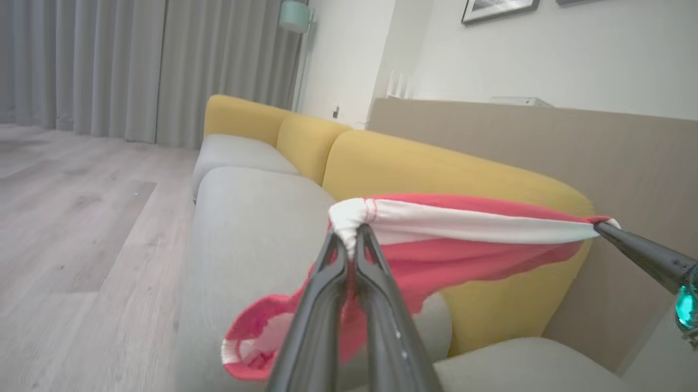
Compared with point (434, 116), is point (282, 203) farther from the camera? (yes/no)

No

Point (220, 193) or point (76, 165), farther from camera?

Farther: point (76, 165)

Say how much deeper point (199, 52) sits than point (540, 25).

That's about 6.0ft.

